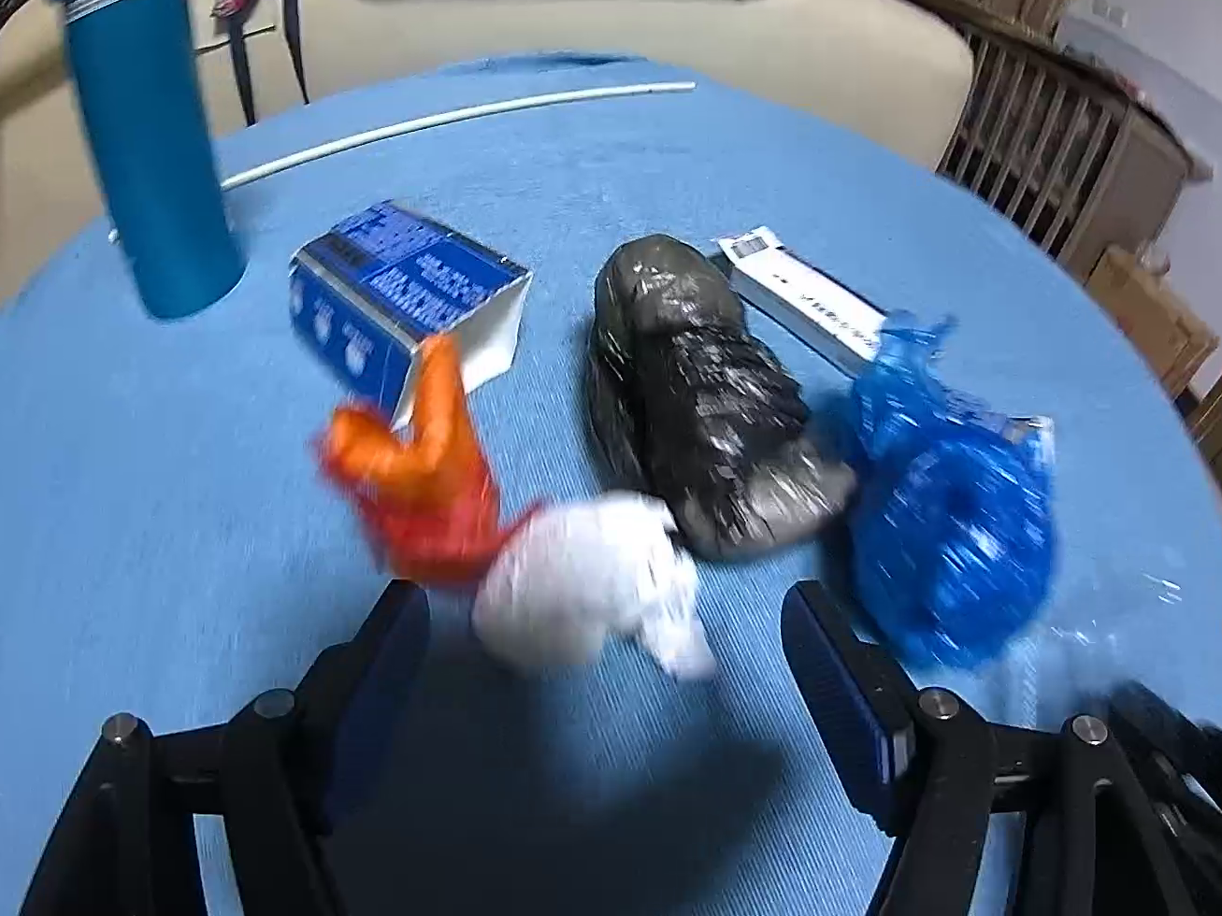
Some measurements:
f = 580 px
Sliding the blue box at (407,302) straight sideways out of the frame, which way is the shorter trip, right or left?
Left
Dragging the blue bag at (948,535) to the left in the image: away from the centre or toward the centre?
Toward the centre
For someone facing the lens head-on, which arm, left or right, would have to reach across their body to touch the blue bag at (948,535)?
Right
